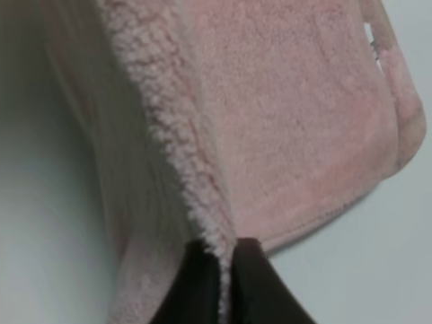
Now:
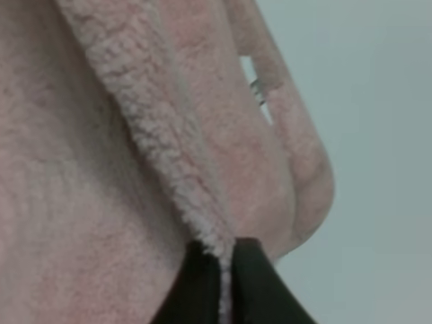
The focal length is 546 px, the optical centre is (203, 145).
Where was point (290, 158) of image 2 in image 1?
[396, 102]
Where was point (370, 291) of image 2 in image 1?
out of view
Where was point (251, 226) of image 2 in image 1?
[368, 148]
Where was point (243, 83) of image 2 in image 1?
[365, 42]
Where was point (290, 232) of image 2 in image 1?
[394, 157]
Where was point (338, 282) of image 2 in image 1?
[424, 203]
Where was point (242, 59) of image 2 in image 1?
[364, 25]
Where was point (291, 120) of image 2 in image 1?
[397, 73]
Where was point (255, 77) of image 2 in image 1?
[372, 39]
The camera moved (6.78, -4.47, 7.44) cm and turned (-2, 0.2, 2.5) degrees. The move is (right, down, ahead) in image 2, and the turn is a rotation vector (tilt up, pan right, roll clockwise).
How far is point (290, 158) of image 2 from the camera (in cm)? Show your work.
In image 1: (396, 102)
Lens distortion: small
With the camera's turn undone = (396, 102) rotated by (2, -0.2, -2.5) degrees = (392, 74)
Shift in x = 392 - 290 = 102 px
Pixels from centre = 392 - 203 = 189 px
Depth = (focal length × move right - pixels from centre × move ahead) / shift = (546 × 6.78 - 189 × 7.44) / 102 = (3701.88 - 1406.16) / 102 = 2295.72 / 102 = 22.5 cm
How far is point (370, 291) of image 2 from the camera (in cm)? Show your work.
In image 1: out of view, so can't triangulate
Depth ≈ 25.2 cm
